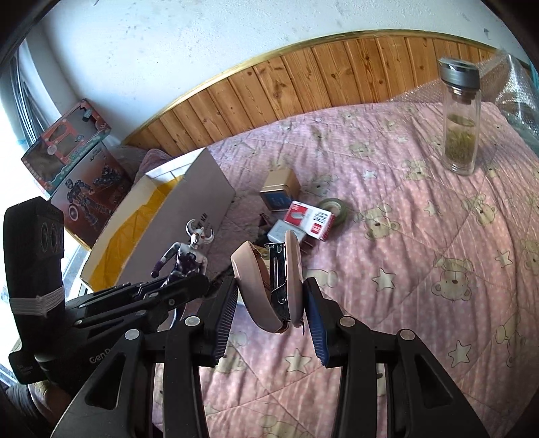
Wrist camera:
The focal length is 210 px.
Prompt: Set the gripper width for the small brown box: how wide is it in centimetres? Digits only.
Response: 5.6

Prompt: Depth to the small brown box, please. In centimetres, please. Digits only.
Response: 30.1

